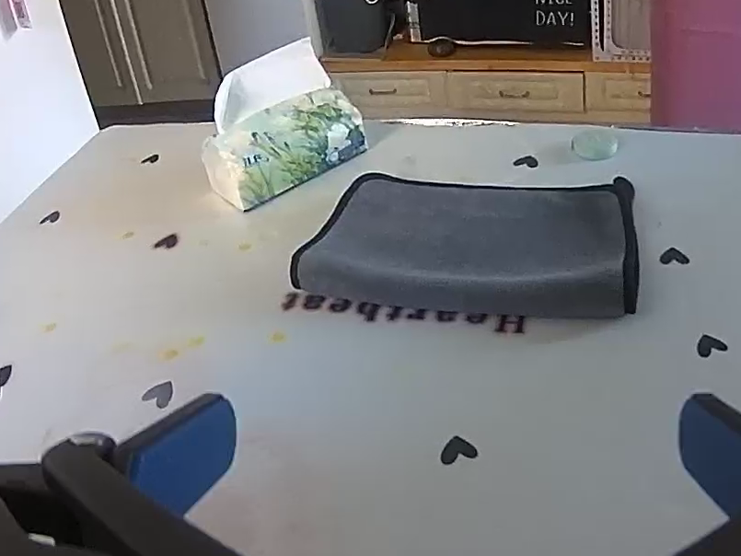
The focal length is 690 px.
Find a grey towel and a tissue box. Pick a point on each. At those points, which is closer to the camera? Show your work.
Grey towel: at (425, 245), depth ≈ 64.0 cm
Tissue box: at (312, 133), depth ≈ 76.5 cm
Compare the depths: 64.0 < 76.5
Closer: grey towel
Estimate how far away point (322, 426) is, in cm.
49.1
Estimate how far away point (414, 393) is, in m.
0.512
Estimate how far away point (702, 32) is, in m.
1.882
